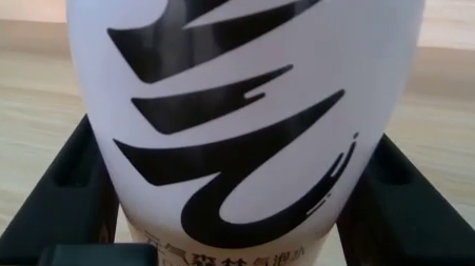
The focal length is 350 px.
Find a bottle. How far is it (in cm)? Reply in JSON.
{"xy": [244, 6], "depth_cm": 5.3}
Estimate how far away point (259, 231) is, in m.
0.07
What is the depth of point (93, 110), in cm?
7.5
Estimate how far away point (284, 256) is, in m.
0.08
